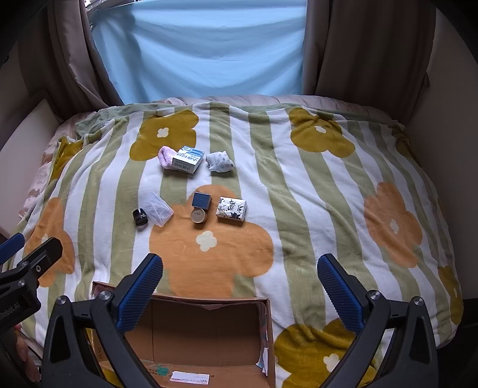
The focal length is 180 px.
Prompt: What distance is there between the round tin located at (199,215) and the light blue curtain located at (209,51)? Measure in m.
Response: It comes to 0.836 meters.

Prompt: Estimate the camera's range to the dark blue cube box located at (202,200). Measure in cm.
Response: Maybe 40.8 centimeters.

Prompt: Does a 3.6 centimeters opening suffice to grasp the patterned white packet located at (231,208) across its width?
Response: No.

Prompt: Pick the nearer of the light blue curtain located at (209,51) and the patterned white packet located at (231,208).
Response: That would be the patterned white packet.

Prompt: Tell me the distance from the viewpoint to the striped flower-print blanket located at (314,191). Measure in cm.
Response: Estimated at 45.4 centimeters.

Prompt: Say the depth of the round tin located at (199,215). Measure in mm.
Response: Looks like 405 millimeters.

